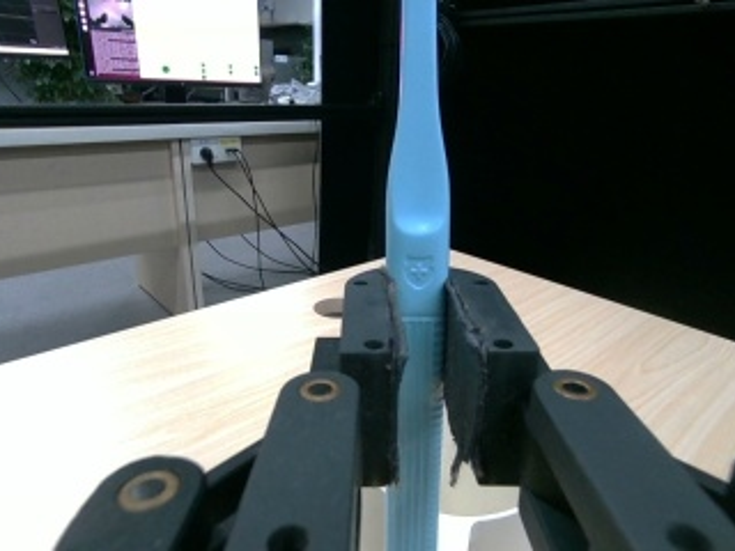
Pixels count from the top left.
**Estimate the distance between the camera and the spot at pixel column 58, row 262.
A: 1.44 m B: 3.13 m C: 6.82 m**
A

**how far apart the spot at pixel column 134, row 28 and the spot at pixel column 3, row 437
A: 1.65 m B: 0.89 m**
A

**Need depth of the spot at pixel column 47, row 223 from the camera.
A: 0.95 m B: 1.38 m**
B

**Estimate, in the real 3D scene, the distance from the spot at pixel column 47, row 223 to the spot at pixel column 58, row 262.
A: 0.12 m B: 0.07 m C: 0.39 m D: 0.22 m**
A

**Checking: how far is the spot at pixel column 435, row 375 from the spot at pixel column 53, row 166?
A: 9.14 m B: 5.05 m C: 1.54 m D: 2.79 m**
C

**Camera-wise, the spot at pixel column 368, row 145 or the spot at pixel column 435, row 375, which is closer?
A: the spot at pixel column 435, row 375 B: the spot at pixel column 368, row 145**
A

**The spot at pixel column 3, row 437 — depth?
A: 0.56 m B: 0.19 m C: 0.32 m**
C

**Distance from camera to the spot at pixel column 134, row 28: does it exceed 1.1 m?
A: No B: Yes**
B

